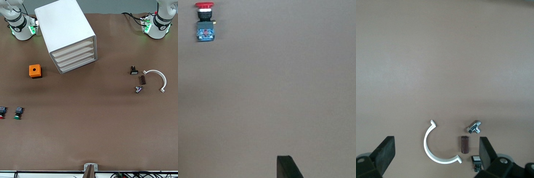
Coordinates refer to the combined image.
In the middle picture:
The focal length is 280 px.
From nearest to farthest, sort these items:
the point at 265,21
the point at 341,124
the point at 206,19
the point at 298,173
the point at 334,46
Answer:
the point at 298,173 → the point at 206,19 → the point at 265,21 → the point at 334,46 → the point at 341,124

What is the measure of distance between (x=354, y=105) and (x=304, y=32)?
0.665 feet

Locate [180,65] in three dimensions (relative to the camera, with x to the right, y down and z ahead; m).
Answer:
(-0.184, -0.049, 0.582)

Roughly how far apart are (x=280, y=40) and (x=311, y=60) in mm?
82

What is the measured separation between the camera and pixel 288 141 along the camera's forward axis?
2.216 feet

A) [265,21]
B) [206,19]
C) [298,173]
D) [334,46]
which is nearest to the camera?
[298,173]

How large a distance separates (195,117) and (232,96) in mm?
94

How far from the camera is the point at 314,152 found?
0.693 m

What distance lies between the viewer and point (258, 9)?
0.581 metres

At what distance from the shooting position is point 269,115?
65.0 centimetres

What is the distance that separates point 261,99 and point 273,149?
126 mm

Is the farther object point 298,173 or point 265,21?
point 265,21

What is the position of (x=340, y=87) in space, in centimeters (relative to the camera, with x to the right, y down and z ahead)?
(15.7, -0.5, 66.1)

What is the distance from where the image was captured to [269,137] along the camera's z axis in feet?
2.179

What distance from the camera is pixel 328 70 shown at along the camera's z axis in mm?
645

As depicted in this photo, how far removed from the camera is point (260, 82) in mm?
625

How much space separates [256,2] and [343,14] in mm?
188

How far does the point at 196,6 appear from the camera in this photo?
555 millimetres

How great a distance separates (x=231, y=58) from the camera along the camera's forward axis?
598mm

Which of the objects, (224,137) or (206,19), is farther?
(224,137)

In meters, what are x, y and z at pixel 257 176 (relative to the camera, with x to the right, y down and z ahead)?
(-0.025, 0.202, 0.686)

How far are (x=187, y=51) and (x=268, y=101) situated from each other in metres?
0.209
